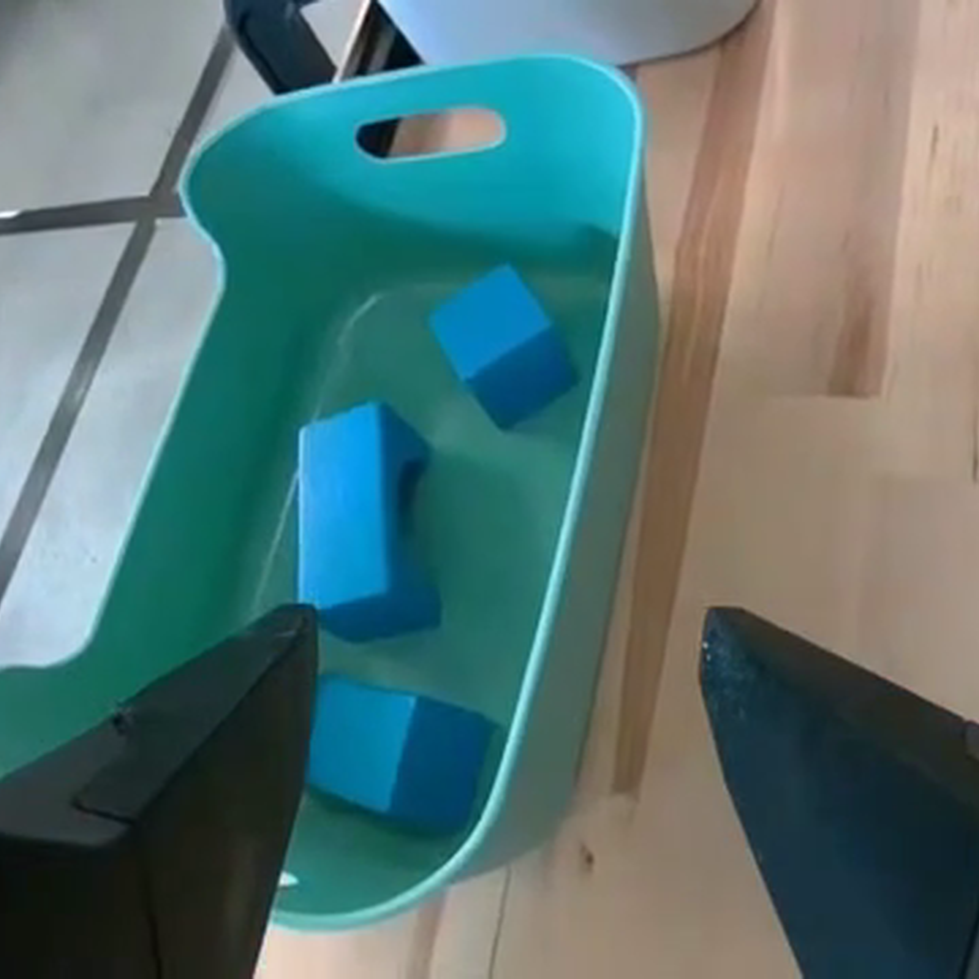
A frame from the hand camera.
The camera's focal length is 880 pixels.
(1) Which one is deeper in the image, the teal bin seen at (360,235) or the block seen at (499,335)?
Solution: The teal bin.
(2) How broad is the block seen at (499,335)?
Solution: Around 2.8 centimeters.
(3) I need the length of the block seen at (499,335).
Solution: Around 4.0 centimeters.
